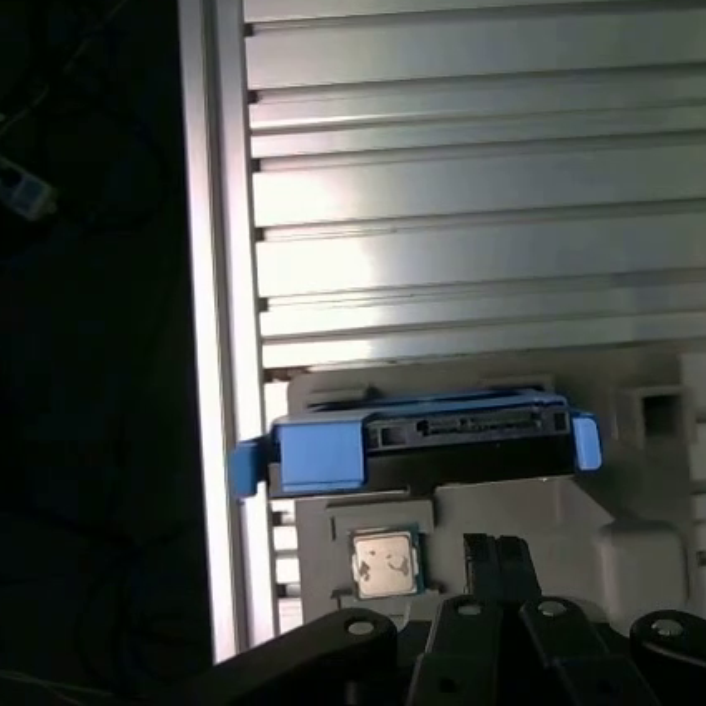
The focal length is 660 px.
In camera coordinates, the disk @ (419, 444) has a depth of 213 mm.
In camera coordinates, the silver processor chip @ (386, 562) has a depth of 344 mm.
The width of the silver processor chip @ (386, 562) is 38 mm.
